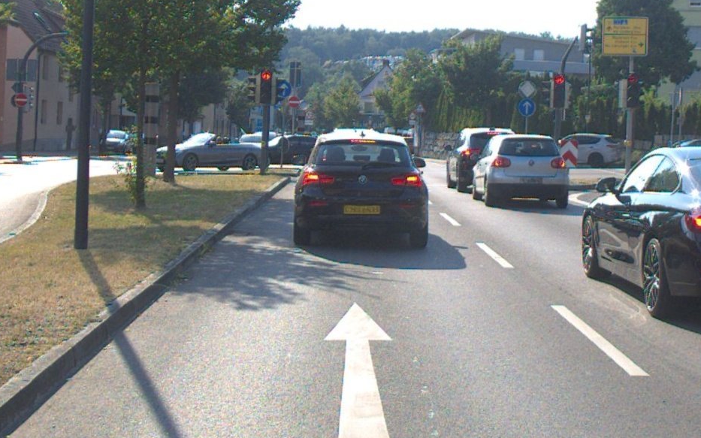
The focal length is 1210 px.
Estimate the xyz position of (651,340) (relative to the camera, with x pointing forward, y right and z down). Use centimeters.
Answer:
(899, 222, 85)

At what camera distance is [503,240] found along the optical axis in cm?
1723

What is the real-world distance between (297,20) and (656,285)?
66.0 ft

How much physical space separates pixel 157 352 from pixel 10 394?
2.03m

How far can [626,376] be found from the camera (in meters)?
7.67

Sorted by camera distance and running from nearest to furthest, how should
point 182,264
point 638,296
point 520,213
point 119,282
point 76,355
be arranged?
point 76,355, point 119,282, point 638,296, point 182,264, point 520,213

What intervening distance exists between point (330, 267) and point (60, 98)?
68317 millimetres

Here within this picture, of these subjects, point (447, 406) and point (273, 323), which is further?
point (273, 323)

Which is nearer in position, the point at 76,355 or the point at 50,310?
the point at 76,355

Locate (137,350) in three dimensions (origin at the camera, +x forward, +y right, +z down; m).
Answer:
(8.35, -1.44, 0.85)

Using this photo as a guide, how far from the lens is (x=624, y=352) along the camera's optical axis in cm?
847

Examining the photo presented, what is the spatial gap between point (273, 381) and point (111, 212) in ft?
40.1

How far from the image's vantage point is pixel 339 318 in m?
9.84

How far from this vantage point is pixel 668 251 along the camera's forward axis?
9.83 metres

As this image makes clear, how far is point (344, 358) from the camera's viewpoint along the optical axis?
806 cm

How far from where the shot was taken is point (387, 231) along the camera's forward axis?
15.7 m

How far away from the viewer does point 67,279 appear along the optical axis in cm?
1061

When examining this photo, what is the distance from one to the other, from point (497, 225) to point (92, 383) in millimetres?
13249

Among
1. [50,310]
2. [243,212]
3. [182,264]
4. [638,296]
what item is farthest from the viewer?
[243,212]

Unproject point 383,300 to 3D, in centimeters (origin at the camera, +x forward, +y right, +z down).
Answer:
(1086, 30, 69)

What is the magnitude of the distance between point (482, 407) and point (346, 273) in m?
6.04

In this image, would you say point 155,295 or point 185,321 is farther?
point 155,295

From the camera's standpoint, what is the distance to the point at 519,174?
24.9 metres
